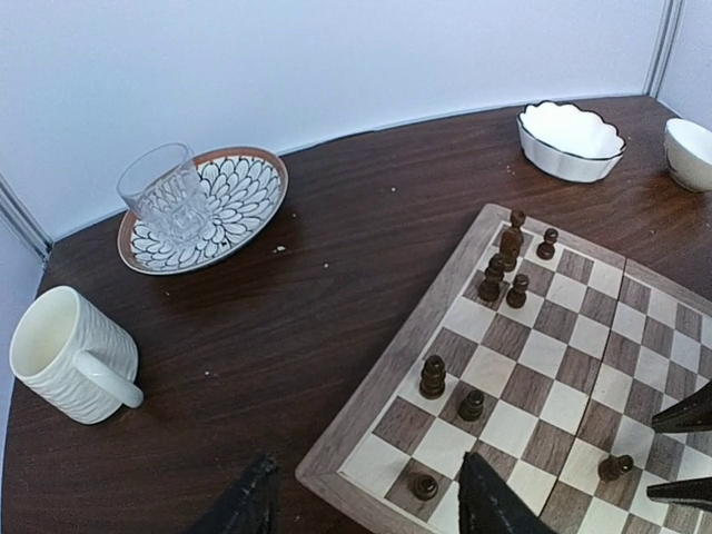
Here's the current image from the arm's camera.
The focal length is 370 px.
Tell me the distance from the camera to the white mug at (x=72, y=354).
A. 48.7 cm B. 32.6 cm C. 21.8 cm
C.

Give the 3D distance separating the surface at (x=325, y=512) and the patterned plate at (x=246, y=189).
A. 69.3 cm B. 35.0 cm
B.

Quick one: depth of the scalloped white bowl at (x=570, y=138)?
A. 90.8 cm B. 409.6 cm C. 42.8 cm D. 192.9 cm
C.

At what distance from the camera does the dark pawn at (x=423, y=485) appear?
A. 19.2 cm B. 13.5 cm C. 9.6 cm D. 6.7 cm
A.

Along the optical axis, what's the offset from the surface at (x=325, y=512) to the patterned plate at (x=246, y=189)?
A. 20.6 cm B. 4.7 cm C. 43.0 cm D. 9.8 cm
A.

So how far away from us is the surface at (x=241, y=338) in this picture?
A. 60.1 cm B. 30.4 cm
B.

